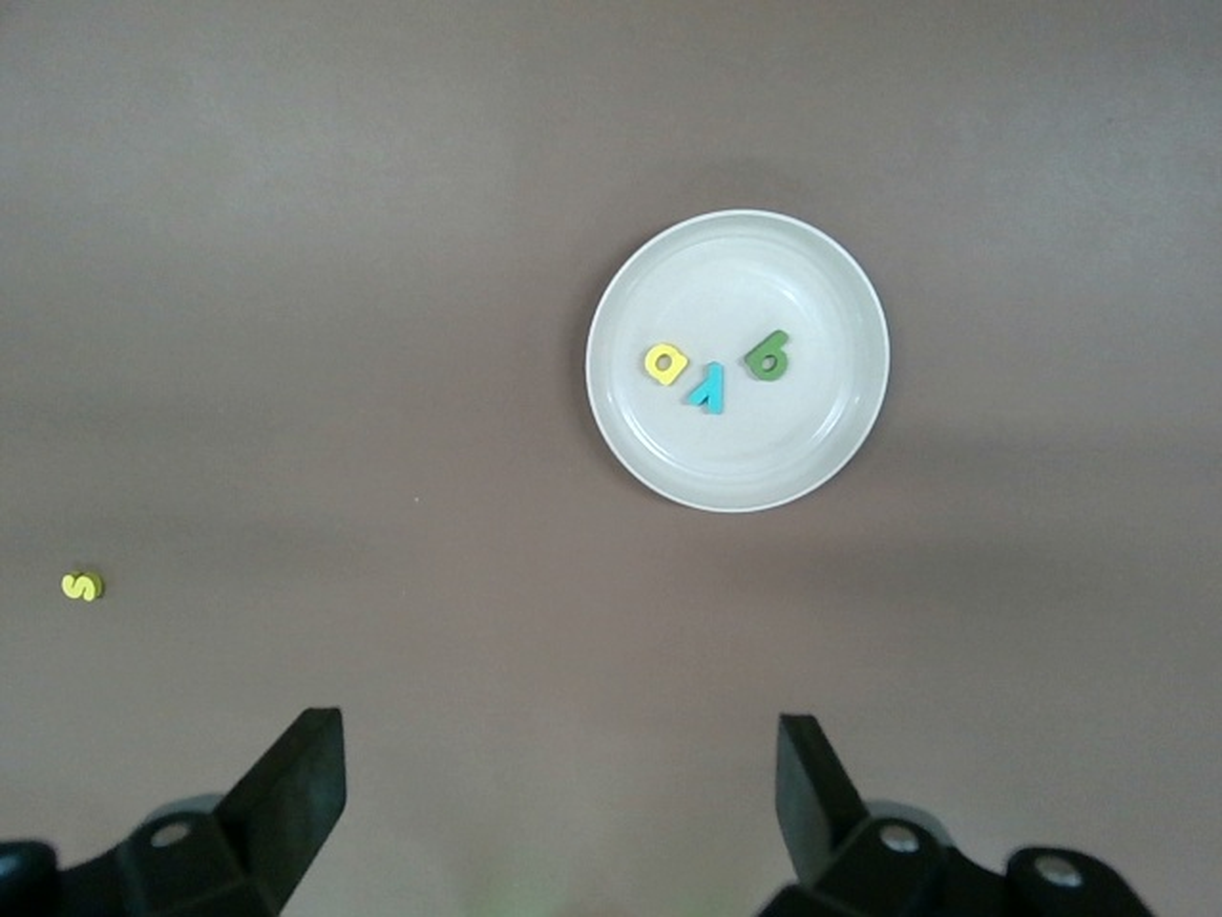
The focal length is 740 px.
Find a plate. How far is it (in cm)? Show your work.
Location: (732, 277)
Endpoints: (587, 361), (888, 361)
Span in the image = 888 - 587 = 301 px
Actual span ≈ 19.7 cm
Depth = focal length · actual span / span in the image = 740 · 19.7 / 301 = 48.4 cm
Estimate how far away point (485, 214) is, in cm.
48.5
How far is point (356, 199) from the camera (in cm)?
48.4
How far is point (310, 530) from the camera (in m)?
0.543
